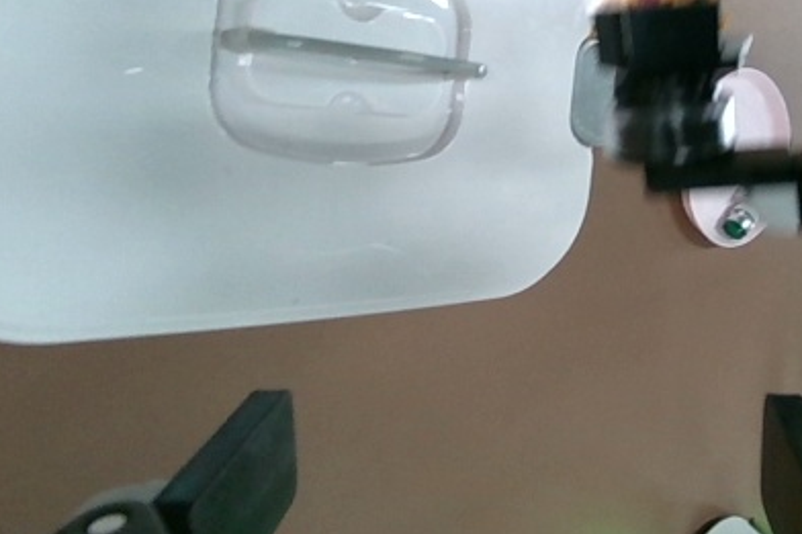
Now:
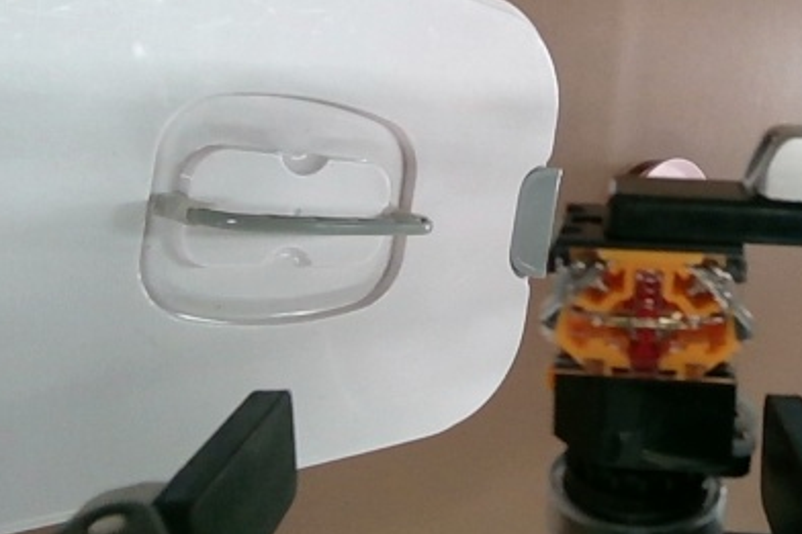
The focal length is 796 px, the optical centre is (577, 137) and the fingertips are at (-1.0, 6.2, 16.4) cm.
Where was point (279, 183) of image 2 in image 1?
[337, 26]
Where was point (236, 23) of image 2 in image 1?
out of view
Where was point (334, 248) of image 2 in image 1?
[394, 96]
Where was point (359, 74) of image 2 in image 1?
out of view
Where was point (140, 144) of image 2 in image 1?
out of view
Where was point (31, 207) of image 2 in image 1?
[107, 27]
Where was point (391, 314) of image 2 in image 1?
[455, 167]
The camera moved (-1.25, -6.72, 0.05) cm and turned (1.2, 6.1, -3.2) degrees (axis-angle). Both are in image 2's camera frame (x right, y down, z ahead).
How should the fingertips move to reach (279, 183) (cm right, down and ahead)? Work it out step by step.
Same point in image 1: (337, 26)
Lens distortion: small
Without the rotation = (337, 26) rotated by (-1.2, -6.1, 3.2) degrees = (248, 23)
Parallax in y = 23 - 183 = -160 px
Pixels from centre = 23 - 137 = -114 px
Depth = (focal length * move down - pixels from centre * move ahead) / parallax = (796 * (-6.72) - (-114) * 0.05) / (-160) = (-5349.12 - (-5.7)) / (-160) = -5343.42 / (-160) = 33.4 cm
Right of the camera = (x - centre x) * depth / focal length = (279 - 577) * 33.4 / 796 = -12.5 cm
Down from the camera = (y - centre y) * depth / focal length = (183 - 137) * 33.4 / 796 = 1.9 cm
Offset = (right, down, depth) - fingertips = (-12.5, 1.9, 33.4) - (-1.0, 6.2, 16.4) = (-11.5, -4.3, 17.0) cm
Between the fingers? no
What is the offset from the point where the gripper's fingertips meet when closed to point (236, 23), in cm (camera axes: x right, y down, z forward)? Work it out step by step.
Same point in image 1: out of view, so can't triangulate
Depth ≈ 31.1 cm
Right of the camera = (x - centre x) * depth / focal length = (236 - 577) * 31.1 / 796 = -13.3 cm
Down from the camera = (y - centre y) * depth / focal length = (23 - 137) * 31.1 / 796 = -4.5 cm
Offset = (right, down, depth) - fingertips = (-13.3, -4.5, 31.1) - (-1.0, 6.2, 16.4) = (-12.3, -10.7, 14.7) cm
Between the fingers? no
